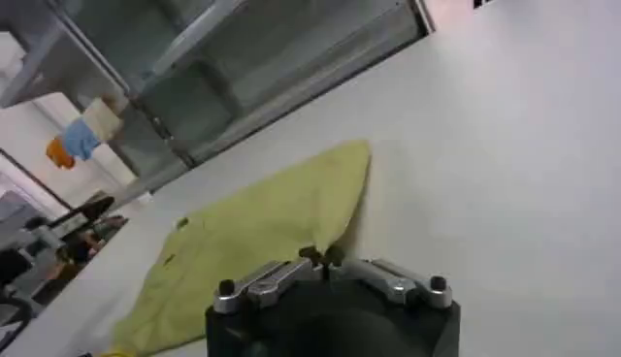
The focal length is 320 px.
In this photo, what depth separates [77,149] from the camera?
5.085ft

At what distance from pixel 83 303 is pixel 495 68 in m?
0.676

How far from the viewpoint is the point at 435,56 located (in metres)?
0.441

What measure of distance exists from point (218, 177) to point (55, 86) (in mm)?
1708

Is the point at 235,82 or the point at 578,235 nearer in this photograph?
the point at 578,235

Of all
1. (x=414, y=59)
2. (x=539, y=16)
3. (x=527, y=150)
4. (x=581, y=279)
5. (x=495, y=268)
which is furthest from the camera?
(x=414, y=59)

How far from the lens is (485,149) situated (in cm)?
23.4

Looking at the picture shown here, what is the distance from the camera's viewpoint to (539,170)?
0.192m

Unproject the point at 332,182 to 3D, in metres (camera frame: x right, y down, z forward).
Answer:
(0.018, -0.002, 0.332)

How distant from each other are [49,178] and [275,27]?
84.94 inches

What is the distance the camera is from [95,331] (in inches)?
15.88

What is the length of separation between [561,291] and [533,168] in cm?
8.6

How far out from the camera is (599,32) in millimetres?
265

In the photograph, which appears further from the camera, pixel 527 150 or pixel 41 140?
pixel 41 140

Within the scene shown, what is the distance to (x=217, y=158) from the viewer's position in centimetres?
76.2

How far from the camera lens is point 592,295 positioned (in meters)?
0.129

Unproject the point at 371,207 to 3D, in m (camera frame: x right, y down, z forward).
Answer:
(0.047, 0.018, 0.264)

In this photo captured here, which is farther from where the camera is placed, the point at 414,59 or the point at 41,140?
the point at 41,140

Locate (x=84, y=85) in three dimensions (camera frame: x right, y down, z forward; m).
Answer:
(-1.293, -0.556, 1.790)

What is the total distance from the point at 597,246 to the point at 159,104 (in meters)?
1.346

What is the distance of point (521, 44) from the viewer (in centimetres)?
32.5

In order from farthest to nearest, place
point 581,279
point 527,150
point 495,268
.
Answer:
point 527,150 > point 495,268 > point 581,279

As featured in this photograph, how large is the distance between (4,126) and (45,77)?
1108 millimetres
